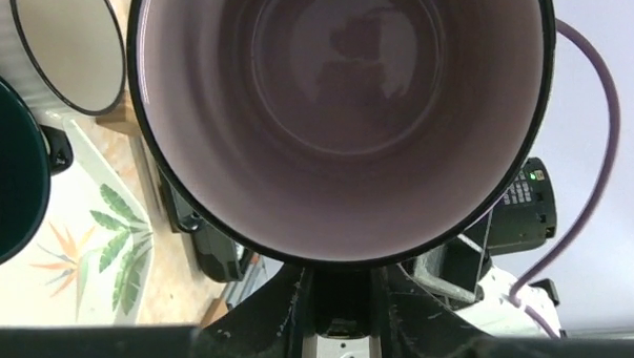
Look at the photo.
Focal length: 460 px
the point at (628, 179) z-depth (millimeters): 773
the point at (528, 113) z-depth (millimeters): 99
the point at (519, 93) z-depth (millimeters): 101
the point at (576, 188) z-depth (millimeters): 788
